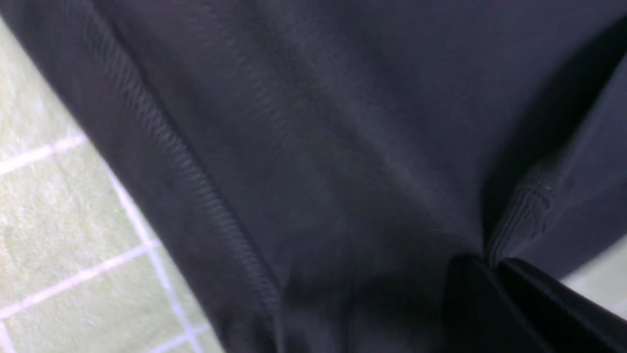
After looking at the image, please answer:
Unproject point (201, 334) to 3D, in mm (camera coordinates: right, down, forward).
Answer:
(-42, 56, 164)

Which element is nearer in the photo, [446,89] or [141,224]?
[141,224]

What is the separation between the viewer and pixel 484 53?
0.599ft

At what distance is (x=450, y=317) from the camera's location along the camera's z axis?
0.111m

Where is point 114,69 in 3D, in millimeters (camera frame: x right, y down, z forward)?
(-58, -33, 130)

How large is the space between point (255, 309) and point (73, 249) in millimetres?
63

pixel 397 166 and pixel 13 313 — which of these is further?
pixel 397 166

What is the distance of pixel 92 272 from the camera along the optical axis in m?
0.145

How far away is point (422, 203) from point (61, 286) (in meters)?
0.129

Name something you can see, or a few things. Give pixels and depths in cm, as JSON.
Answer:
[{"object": "tablecloth", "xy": [59, 205], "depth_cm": 13.8}, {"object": "shirt", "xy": [318, 123], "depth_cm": 15.8}]

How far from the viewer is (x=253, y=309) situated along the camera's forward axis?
0.160m

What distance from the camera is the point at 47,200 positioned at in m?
0.136

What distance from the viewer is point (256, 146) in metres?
0.154

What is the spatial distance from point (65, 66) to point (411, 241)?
0.133 m

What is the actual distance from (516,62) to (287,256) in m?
0.127

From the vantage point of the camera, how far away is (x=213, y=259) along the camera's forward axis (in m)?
0.154

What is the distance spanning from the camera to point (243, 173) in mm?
154
